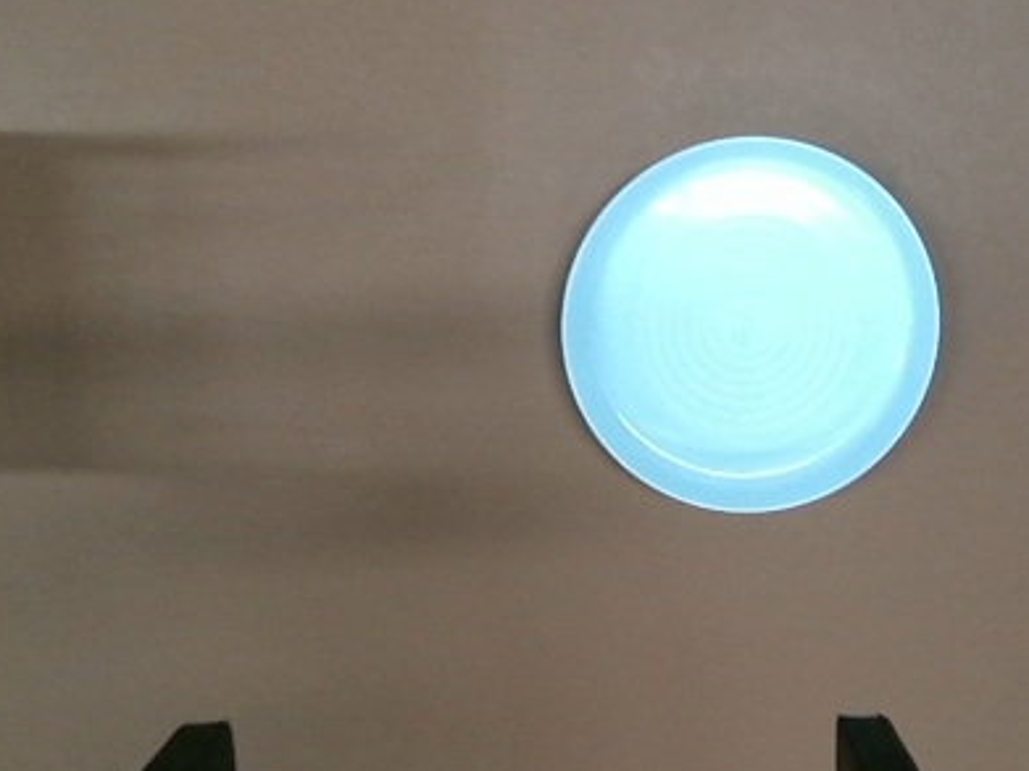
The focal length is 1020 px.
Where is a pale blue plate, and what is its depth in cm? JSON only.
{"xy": [751, 322], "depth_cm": 51.0}
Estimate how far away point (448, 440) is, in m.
0.523
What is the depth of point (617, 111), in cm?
49.9
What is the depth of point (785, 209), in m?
0.501
